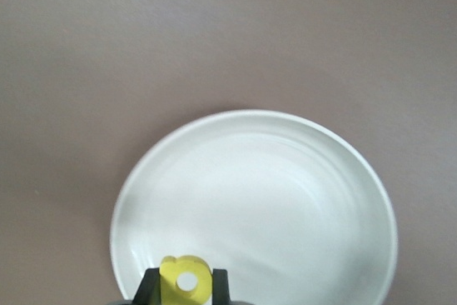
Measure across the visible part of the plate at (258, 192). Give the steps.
Real size ≈ 19.0 cm
Opposite edges: (122, 188), (396, 246)
Size in pixels = √((396 - 122)² + (246 - 188)²) = 280 px
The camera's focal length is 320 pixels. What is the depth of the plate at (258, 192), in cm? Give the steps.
Distance from the camera = focal length · real size / size in pixels = 320 · 19.0 / 280 = 21.7 cm
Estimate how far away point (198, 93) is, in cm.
23.0
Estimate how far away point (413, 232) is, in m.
0.24
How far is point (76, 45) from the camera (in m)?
0.23
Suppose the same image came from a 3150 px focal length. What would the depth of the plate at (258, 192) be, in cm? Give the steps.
Distance from the camera = focal length · real size / size in pixels = 3150 · 19.0 / 280 = 213.8 cm
